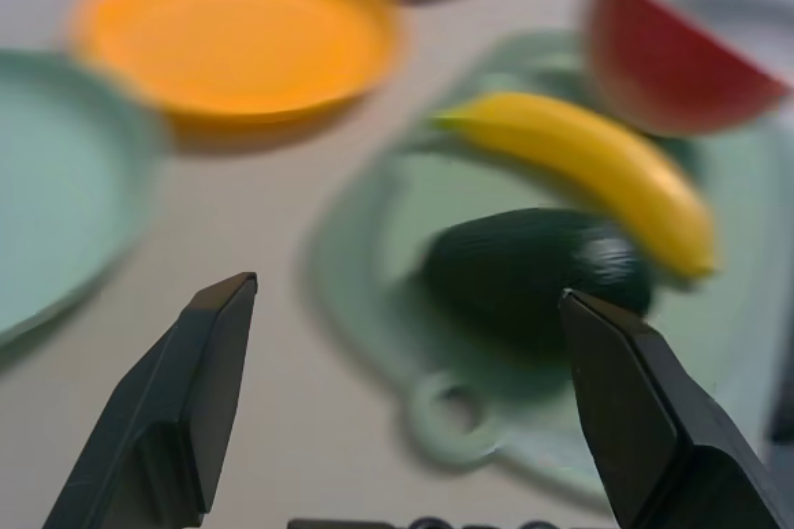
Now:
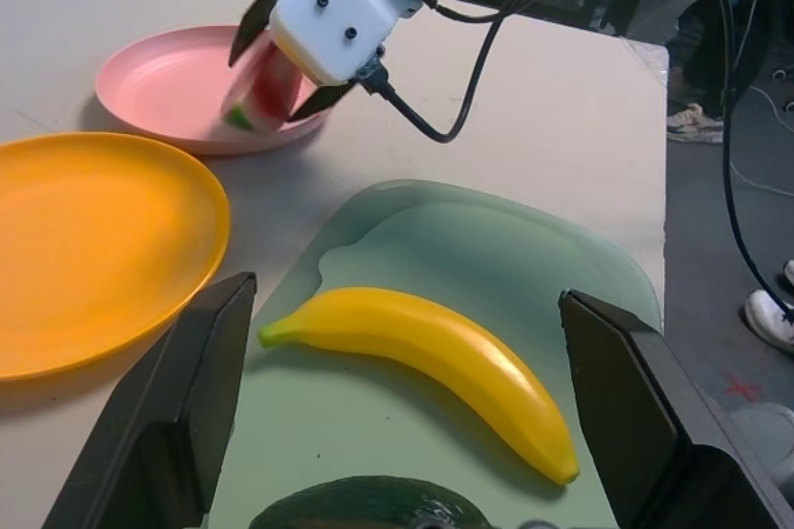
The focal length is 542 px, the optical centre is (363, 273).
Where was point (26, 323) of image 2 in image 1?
[228, 83]
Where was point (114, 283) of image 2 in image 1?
[300, 66]
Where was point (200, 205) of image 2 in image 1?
[377, 15]
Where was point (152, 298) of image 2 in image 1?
[334, 82]
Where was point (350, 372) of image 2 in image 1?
[507, 169]
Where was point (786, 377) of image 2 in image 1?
out of view
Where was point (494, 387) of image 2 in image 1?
[653, 184]
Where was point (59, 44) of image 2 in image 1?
out of view
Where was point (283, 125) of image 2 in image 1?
out of view
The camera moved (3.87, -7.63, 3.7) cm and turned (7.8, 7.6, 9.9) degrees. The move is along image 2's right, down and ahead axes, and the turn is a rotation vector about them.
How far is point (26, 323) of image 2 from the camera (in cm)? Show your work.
Match in image 1: (228, 83)
Lens distortion: small
Without the rotation = (228, 83) rotated by (-7.8, -7.6, -9.9) degrees = (130, 188)
Shift in y = 188 − 323 = -135 px
Pixels from centre = 188 − 273 = -85 px
Depth = (focal length × move down − pixels from centre × move ahead) ÷ shift = (542 × (-7.63) − (-85) × 3.7) ÷ (-135) = (-4135.46 − (-314.5)) ÷ (-135) = -3820.96 ÷ (-135) = 28.3 cm
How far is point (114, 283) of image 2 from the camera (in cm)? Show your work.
Match in image 1: (300, 66)
Lens distortion: small
Without the rotation = (300, 66) rotated by (-7.8, -7.6, -9.9) degrees = (202, 162)
Shift in y = 162 − 283 = -121 px
Pixels from centre = 162 − 273 = -111 px
Depth = (focal length × move down − pixels from centre × move ahead) ÷ shift = (542 × (-7.63) − (-111) × 3.7) ÷ (-121) = (-4135.46 − (-410.7)) ÷ (-121) = -3724.76 ÷ (-121) = 30.8 cm
